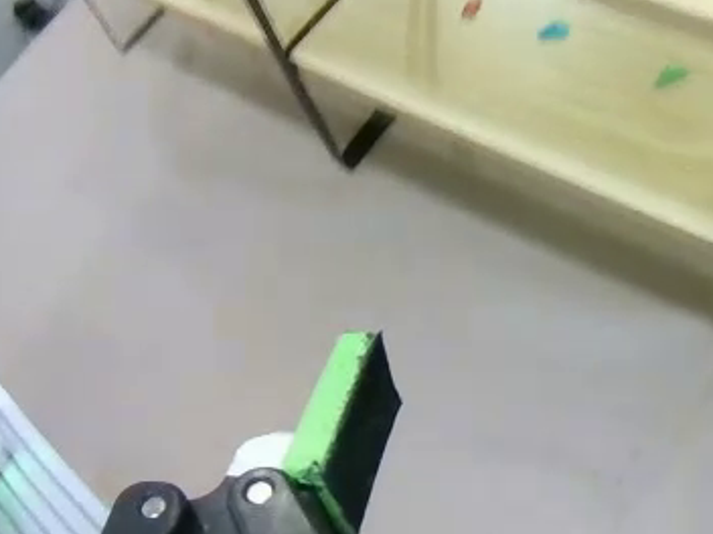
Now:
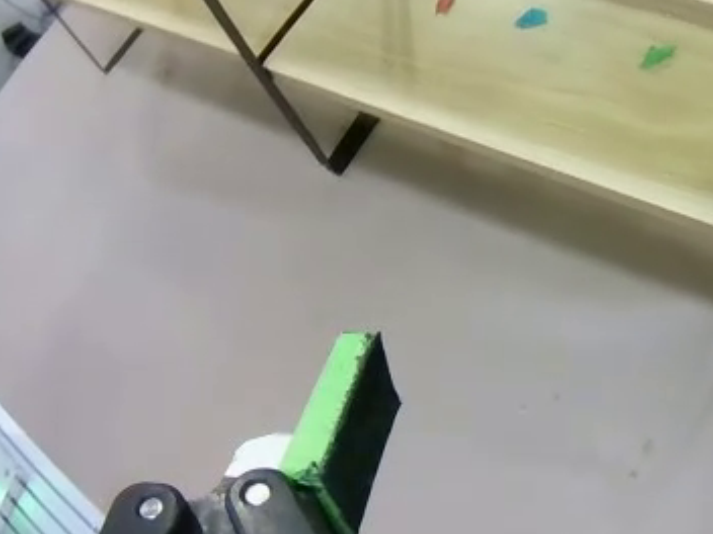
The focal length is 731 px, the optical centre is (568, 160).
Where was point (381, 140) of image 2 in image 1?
[393, 140]
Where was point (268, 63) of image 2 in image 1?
[294, 54]
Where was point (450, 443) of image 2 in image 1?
[442, 436]
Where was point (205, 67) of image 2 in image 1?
[224, 54]
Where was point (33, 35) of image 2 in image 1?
[45, 10]
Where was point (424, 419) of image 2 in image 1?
[423, 419]
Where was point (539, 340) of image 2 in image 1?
[536, 342]
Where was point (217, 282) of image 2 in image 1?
[222, 263]
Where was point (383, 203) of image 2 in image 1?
[392, 199]
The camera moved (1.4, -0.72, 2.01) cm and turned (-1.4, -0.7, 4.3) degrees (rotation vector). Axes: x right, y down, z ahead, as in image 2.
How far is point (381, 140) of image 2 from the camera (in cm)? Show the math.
In image 1: (393, 140)
Lens distortion: small
Corrected for the turn = (393, 140) rotated by (1.4, 0.7, -4.3) degrees = (401, 135)
Shift in x = 401 − 381 = 20 px
Pixels from centre = 401 − 568 = -167 px
Depth = (focal length × move right − pixels from centre × move ahead) / shift = (731 × 1.4 − (-167) × 2.01) / 20 = (1023.4 − (-335.67)) / 20 = 1359.07 / 20 = 68.0 cm
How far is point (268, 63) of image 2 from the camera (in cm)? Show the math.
In image 1: (294, 54)
Lens distortion: too large to triangulate
Estimated depth ≈ 53.3 cm
